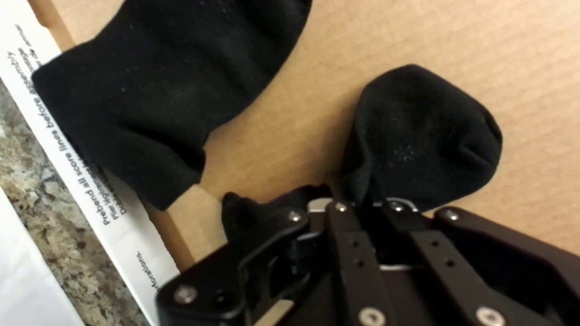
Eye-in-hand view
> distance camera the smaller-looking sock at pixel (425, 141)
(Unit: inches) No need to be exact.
6 in
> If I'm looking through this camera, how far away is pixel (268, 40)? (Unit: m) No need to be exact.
0.16 m
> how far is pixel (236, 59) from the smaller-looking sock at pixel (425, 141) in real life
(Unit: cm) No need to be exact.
10 cm
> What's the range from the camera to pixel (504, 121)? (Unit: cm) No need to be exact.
17 cm
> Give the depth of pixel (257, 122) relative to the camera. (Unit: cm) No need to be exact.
18 cm
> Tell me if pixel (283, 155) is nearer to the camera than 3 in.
No
